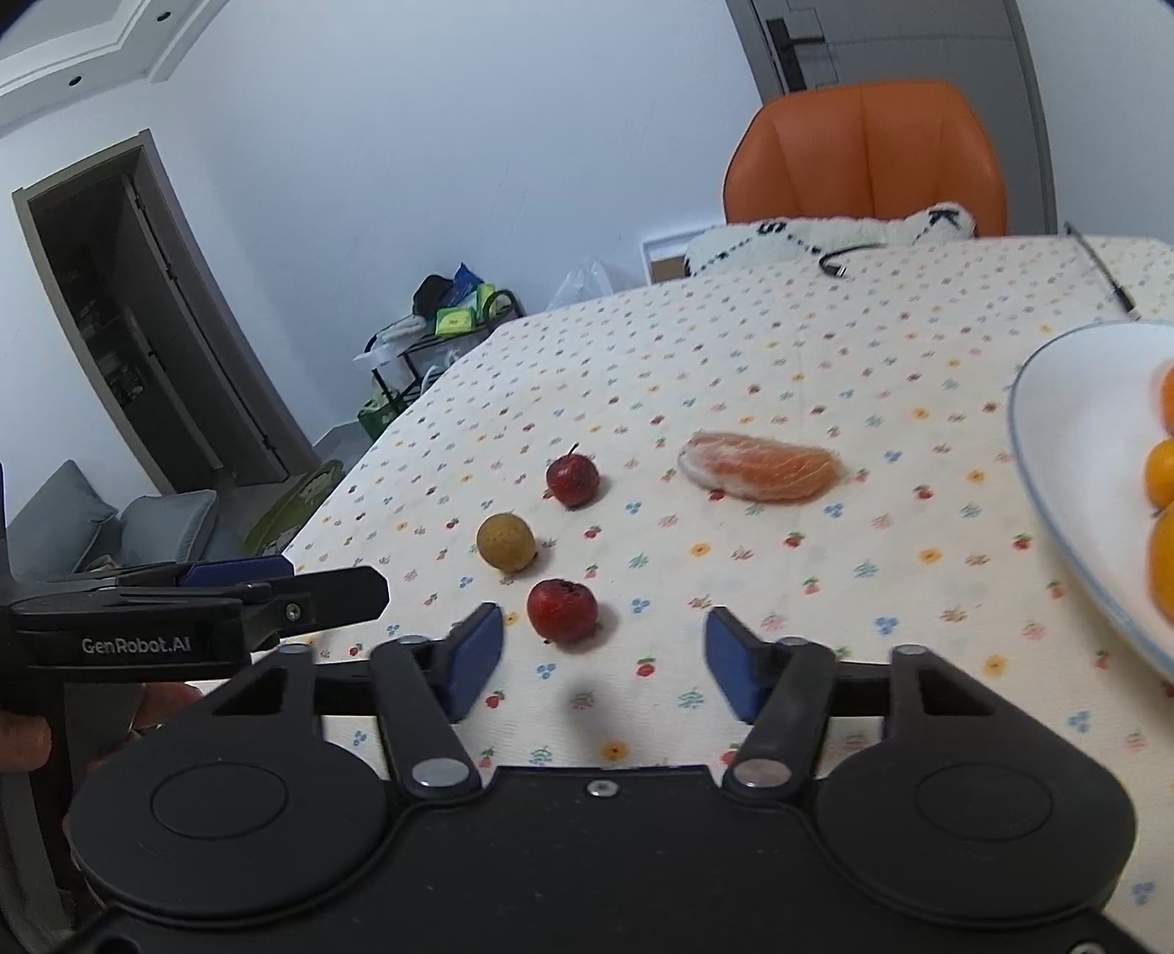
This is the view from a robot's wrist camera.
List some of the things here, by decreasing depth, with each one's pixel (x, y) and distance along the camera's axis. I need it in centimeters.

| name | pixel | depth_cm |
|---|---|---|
| gray door | [265, 456] | 249.7 |
| gray door | [211, 314] | 200.7 |
| clear plastic bag | [591, 279] | 153.8 |
| orange leather chair | [892, 150] | 64.3 |
| peeled citrus segment | [745, 467] | 21.0 |

